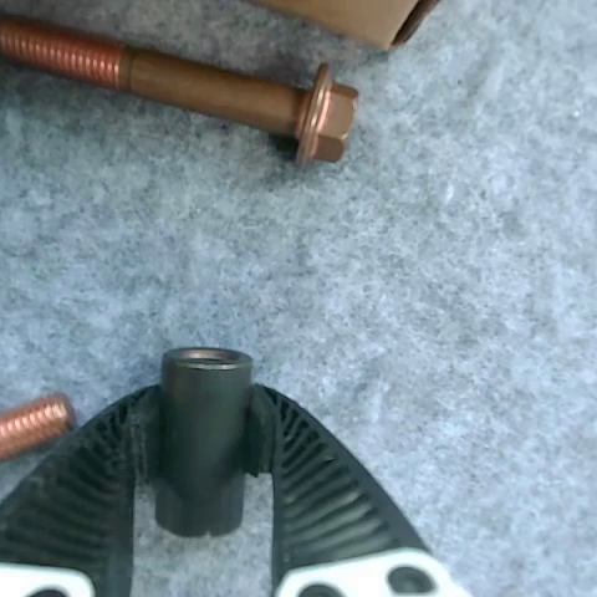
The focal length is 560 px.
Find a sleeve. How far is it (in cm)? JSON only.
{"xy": [205, 374], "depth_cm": 11.1}
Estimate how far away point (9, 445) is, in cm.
13.1
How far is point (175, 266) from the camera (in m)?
0.141
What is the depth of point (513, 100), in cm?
14.5
